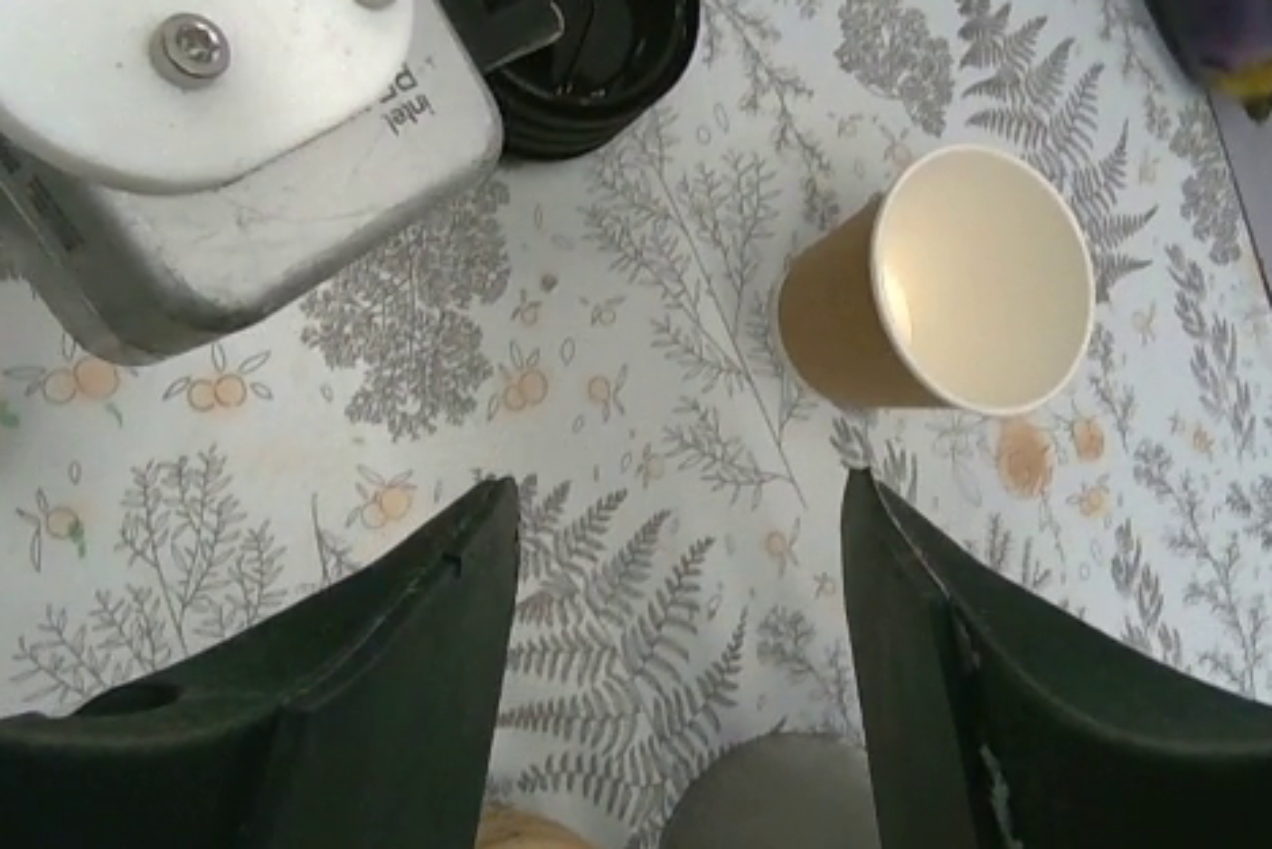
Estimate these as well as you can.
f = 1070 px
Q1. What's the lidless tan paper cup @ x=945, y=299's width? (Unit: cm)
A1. 11 cm

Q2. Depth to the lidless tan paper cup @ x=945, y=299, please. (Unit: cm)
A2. 39 cm

